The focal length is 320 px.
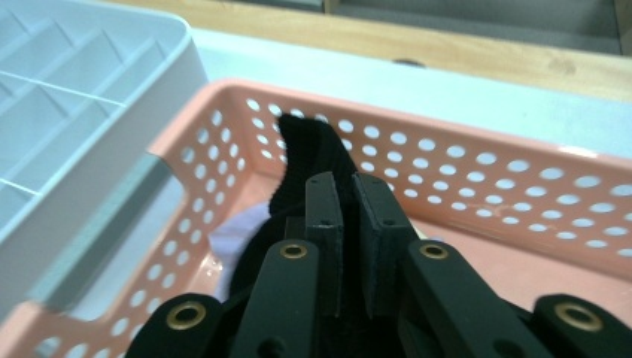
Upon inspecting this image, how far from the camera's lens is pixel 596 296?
18.5 cm

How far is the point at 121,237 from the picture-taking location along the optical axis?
0.154 meters

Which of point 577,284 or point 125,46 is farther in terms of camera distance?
point 125,46

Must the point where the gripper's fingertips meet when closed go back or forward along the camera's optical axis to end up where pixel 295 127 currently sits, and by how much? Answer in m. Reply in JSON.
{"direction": "forward", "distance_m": 0.071}

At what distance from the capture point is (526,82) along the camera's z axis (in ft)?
1.023

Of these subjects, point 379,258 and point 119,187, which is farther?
point 119,187

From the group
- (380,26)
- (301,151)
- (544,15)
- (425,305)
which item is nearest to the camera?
(425,305)

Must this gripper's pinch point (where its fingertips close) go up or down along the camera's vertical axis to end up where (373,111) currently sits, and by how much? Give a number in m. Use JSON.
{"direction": "up", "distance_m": 0.044}

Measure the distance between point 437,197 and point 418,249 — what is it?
141 millimetres

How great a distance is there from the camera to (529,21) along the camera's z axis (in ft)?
4.212

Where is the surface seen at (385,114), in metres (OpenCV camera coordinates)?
(0.037, -0.034, 0.168)

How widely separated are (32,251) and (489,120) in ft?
1.051

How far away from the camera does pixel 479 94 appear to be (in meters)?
0.284

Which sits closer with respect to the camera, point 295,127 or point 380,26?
point 295,127

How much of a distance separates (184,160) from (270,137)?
6.0 cm

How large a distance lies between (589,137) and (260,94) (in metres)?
0.253

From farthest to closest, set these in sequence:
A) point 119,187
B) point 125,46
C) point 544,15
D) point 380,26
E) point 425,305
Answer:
point 544,15 > point 380,26 > point 125,46 > point 119,187 > point 425,305

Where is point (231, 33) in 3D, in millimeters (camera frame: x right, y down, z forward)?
(-102, -181, 399)

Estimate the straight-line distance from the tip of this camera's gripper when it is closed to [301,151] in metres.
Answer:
0.076

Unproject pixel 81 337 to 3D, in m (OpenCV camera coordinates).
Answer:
(-0.105, 0.071, 0.144)

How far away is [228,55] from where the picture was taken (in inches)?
13.61

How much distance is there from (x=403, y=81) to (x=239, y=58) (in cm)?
17.1

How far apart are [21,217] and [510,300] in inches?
10.39

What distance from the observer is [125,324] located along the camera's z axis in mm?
166

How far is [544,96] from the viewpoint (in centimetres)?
27.7

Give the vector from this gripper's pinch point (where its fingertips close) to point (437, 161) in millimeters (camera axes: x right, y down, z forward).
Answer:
(59, -18, 65)

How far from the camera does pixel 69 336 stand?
139mm
